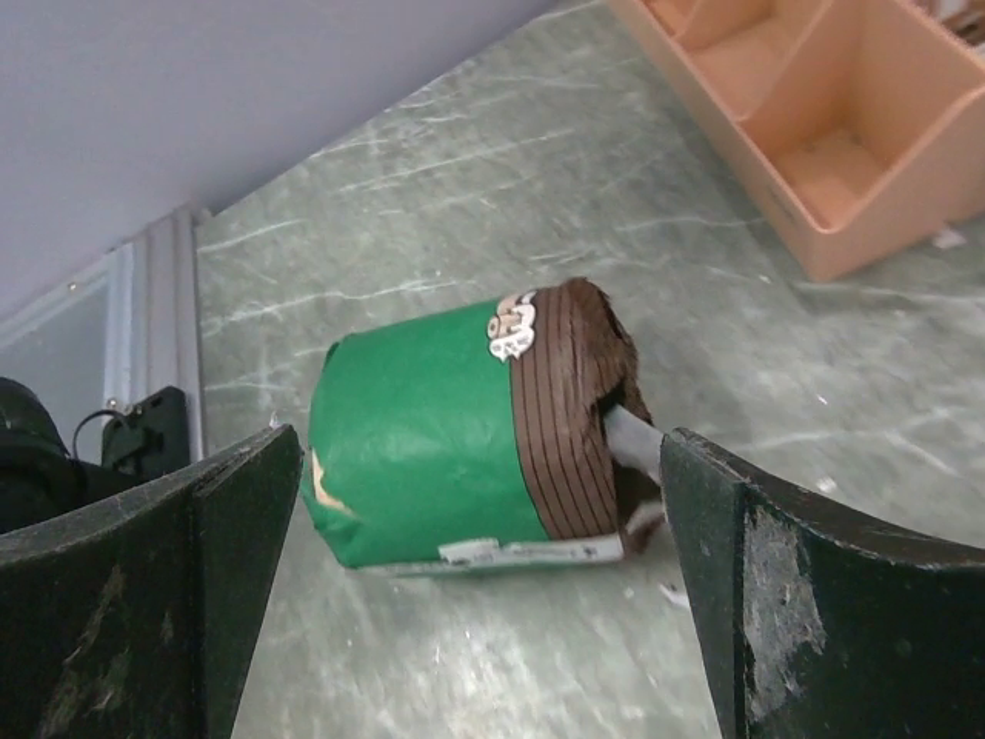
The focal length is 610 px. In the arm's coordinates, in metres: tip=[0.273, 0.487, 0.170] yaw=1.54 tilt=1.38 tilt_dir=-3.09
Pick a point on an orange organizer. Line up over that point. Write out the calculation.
Orange organizer: pixel (842, 107)
Where the gripper would land: (581, 511)
Offset right in the image ≈ 0.139 m
Offset up in the image ≈ 0.211 m
Image right, in the arm's axes = (cos(yaw), sin(yaw)) = (cos(1.54), sin(1.54)) = (0.031, 1.000)
Image up, in the arm's axes = (-sin(yaw), cos(yaw)) = (-1.000, 0.031)
Move = offset right × image right + offset up × image up = 0.139 × (0.031, 1.000) + 0.211 × (-1.000, 0.031) = (-0.207, 0.146) m
Goal = tip + move = (0.273, 0.487) + (-0.207, 0.146) = (0.066, 0.633) m
Distance to move = √((-0.207)² + 0.146²) = 0.253 m
Lined up to begin with (within 0.02 m)? 0.253 ≥ 0.02, so no
